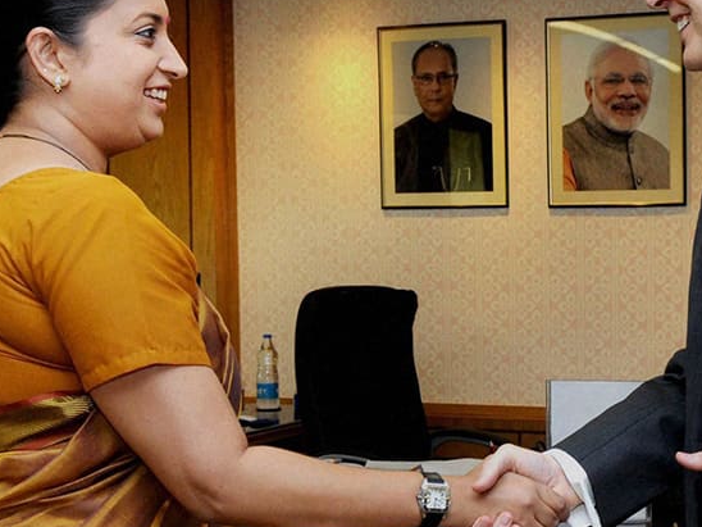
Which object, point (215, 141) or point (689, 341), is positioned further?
point (215, 141)

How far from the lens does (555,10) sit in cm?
596

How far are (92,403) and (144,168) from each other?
17.0 ft

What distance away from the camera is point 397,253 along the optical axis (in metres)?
6.31

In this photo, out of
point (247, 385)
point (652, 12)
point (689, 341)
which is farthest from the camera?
point (247, 385)

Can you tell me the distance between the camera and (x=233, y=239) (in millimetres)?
6696

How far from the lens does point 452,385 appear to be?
6206mm

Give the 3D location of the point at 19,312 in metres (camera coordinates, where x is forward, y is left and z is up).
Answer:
(1.61, 0.40, -0.06)

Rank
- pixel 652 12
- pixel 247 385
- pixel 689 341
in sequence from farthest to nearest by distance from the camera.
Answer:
1. pixel 247 385
2. pixel 652 12
3. pixel 689 341

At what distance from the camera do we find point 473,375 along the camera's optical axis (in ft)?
20.2

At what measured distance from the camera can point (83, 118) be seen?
5.81ft

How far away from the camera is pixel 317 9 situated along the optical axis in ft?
21.1

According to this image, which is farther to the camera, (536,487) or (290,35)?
(290,35)

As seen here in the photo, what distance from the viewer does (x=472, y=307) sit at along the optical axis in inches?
242

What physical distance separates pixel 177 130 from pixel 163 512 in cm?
508

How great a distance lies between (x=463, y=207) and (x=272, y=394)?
1.24m

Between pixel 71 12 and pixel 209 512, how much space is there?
0.66 meters

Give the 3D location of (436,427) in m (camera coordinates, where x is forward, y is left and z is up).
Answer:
(6.26, -0.40, -0.78)

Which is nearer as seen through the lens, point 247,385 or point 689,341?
point 689,341

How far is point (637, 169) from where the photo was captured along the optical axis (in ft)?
19.1

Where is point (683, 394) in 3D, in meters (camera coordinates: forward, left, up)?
(2.12, -0.54, -0.21)

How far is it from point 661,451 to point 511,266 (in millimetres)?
4028

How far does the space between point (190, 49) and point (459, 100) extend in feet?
4.65
